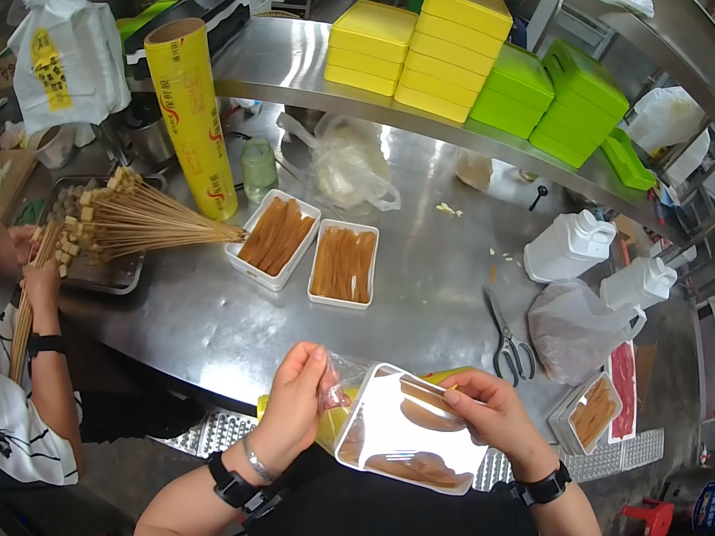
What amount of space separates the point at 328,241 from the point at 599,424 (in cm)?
72.0

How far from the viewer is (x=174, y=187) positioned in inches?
29.81

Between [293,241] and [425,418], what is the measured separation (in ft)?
1.291

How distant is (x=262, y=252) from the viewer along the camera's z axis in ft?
1.880

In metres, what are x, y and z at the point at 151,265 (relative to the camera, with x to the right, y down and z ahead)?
(-0.426, -0.003, 0.579)

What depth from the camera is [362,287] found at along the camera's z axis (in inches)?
24.89

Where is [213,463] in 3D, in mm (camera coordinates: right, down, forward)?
(-150, 202, 269)

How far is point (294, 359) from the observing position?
1.145ft

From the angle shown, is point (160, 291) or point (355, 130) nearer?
point (160, 291)

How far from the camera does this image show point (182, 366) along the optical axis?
0.511 meters

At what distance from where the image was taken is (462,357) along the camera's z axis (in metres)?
0.595

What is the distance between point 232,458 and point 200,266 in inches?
16.97

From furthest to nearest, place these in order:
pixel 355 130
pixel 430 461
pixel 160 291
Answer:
pixel 355 130, pixel 160 291, pixel 430 461

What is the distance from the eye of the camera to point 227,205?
624 mm

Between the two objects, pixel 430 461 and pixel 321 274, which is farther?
pixel 321 274

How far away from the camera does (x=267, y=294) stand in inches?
23.63

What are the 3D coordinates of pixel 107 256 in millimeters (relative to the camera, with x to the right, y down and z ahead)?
(-524, -21, 533)

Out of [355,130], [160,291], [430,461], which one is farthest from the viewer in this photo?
[355,130]

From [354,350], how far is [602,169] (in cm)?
60.3

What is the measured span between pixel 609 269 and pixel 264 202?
3.080ft

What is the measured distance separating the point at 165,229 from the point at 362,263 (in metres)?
0.386

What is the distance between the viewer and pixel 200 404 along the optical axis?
108.1cm
